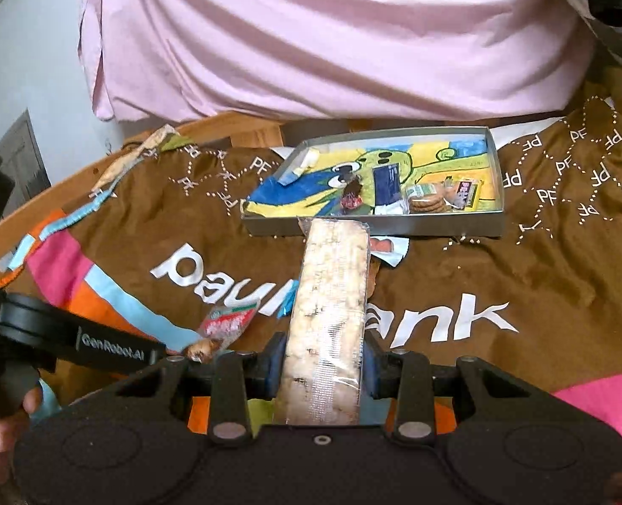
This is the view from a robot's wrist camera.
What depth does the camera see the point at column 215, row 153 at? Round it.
About 57 cm
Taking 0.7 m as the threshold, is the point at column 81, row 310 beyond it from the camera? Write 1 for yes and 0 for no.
0
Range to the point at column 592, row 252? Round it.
About 21 cm
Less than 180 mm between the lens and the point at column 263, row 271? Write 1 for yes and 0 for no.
0
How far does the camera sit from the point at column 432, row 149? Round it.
About 49 cm
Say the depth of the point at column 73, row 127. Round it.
About 78 cm
